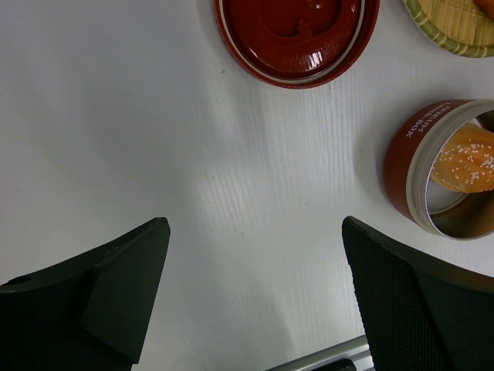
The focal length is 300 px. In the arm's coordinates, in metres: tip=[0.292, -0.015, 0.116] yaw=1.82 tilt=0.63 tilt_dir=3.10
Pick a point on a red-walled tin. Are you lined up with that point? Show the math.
Red-walled tin: pixel (414, 150)
Where the gripper would land if lowered vertically: (228, 176)
Error right in the picture ≈ 0.143 m
Error up in the picture ≈ 0.020 m
Picture right, in the arm's axes = (cos(yaw), sin(yaw)) = (cos(1.82), sin(1.82)) = (-0.247, 0.969)
Picture up, in the arm's axes = (-sin(yaw), cos(yaw)) = (-0.969, -0.247)
Move = error right · picture right + error up · picture up = 0.143 · (-0.247, 0.969) + 0.020 · (-0.969, -0.247) = (-0.055, 0.134) m
New position = tip + move = (0.292, -0.015) + (-0.055, 0.134) = (0.237, 0.119) m
Length of the move = √((-0.055)² + 0.134²) = 0.145 m
Lined up (within 0.02 m)? 0.145 ≥ 0.02, so no
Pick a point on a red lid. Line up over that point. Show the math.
Red lid: pixel (297, 44)
Where the gripper would land if lowered vertically: (228, 176)
Error right in the picture ≈ 0.052 m
Error up in the picture ≈ 0.098 m
Picture right, in the arm's axes = (cos(yaw), sin(yaw)) = (cos(1.82), sin(1.82)) = (-0.247, 0.969)
Picture up, in the arm's axes = (-sin(yaw), cos(yaw)) = (-0.969, -0.247)
Move = error right · picture right + error up · picture up = 0.052 · (-0.247, 0.969) + 0.098 · (-0.969, -0.247) = (-0.108, 0.026) m
New position = tip + move = (0.292, -0.015) + (-0.108, 0.026) = (0.184, 0.011) m
Length of the move = √((-0.108)² + 0.026²) = 0.111 m
Lined up to begin with (within 0.02 m)? 0.111 ≥ 0.02, so no
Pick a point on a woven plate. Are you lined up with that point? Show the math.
Woven plate: pixel (455, 23)
Where the gripper would land if lowered vertically: (228, 176)
Error right in the picture ≈ 0.178 m
Error up in the picture ≈ 0.116 m
Picture right, in the arm's axes = (cos(yaw), sin(yaw)) = (cos(1.82), sin(1.82)) = (-0.247, 0.969)
Picture up, in the arm's axes = (-sin(yaw), cos(yaw)) = (-0.969, -0.247)
Move = error right · picture right + error up · picture up = 0.178 · (-0.247, 0.969) + 0.116 · (-0.969, -0.247) = (-0.156, 0.144) m
New position = tip + move = (0.292, -0.015) + (-0.156, 0.144) = (0.136, 0.129) m
Length of the move = √((-0.156)² + 0.144²) = 0.212 m
Lined up (within 0.02 m)? 0.212 ≥ 0.02, so no
